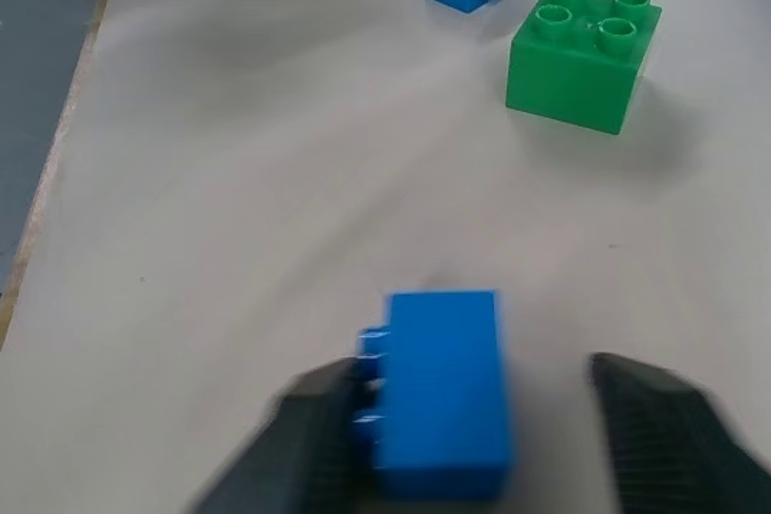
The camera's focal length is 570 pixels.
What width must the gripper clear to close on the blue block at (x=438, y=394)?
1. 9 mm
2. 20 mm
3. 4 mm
2
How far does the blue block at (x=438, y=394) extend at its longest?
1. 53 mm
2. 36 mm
2
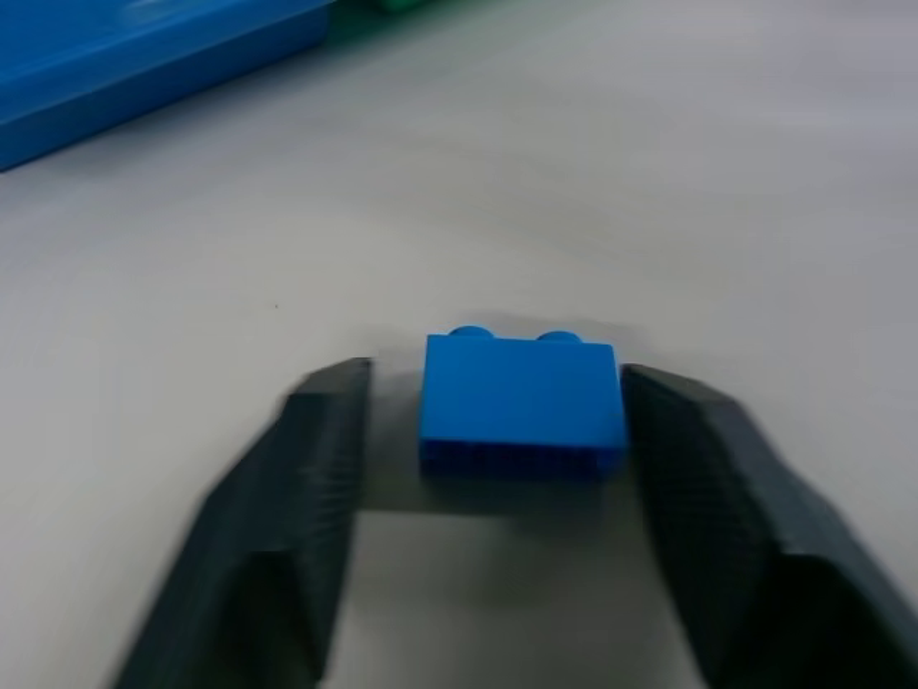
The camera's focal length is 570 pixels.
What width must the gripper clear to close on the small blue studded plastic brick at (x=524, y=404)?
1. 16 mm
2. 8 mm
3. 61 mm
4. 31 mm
4
